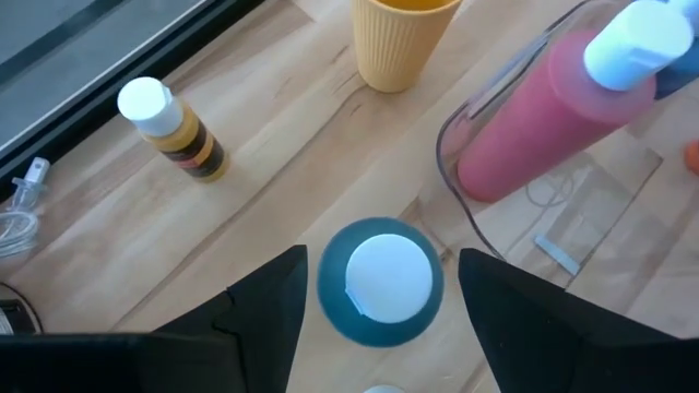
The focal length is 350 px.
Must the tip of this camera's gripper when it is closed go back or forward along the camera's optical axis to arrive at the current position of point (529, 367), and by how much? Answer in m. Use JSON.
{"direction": "back", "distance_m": 0.037}

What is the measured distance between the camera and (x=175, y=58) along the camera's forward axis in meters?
0.301

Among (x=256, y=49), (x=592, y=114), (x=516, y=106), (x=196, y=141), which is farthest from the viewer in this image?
(x=256, y=49)

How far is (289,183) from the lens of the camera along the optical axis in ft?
0.932

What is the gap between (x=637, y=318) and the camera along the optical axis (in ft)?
0.871

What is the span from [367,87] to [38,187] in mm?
268

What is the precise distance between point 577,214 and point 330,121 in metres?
0.216

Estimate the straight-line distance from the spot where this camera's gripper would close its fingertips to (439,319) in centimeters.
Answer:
17.5

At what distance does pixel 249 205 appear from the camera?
0.914 ft

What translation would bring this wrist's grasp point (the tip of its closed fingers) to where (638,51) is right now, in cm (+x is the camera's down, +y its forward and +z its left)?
(-7.5, 2.2, -9.7)

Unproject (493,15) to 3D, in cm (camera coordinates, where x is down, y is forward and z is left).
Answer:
(-17.5, 33.2, -13.3)

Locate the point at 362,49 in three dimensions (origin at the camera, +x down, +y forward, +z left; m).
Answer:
(-0.115, 0.269, -0.007)

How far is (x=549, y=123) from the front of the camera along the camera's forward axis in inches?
6.67

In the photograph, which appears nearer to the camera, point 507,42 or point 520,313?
point 520,313

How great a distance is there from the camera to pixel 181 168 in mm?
257

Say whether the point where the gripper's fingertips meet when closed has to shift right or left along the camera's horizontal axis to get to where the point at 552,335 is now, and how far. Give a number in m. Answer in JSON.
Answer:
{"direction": "right", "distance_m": 0.027}

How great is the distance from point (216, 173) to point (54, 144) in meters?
0.129

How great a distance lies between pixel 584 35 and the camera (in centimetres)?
15.6

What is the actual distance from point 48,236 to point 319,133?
223 millimetres

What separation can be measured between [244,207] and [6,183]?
17.8cm

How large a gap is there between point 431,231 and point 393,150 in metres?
0.074

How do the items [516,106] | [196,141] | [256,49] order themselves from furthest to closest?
[256,49]
[196,141]
[516,106]

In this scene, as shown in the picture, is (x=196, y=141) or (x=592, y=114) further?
(x=196, y=141)

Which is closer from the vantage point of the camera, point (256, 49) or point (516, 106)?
point (516, 106)

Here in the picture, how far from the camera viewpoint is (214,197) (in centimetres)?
28.0

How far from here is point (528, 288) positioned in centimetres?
7.6

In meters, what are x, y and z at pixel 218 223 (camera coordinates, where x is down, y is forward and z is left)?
(0.018, 0.274, 0.104)
